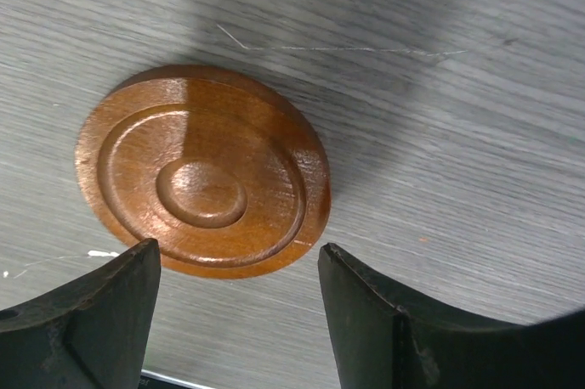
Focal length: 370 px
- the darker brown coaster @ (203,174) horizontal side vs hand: left
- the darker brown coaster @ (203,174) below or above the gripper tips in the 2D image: above
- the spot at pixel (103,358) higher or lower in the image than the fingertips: lower
